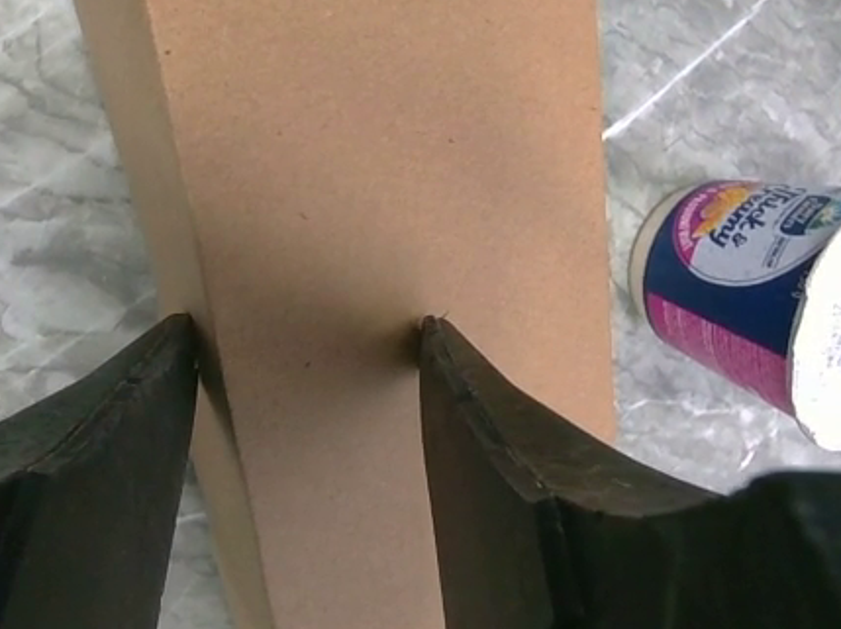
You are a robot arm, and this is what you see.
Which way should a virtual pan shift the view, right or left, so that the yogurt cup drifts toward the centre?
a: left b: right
b
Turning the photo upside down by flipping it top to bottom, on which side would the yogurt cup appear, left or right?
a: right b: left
a
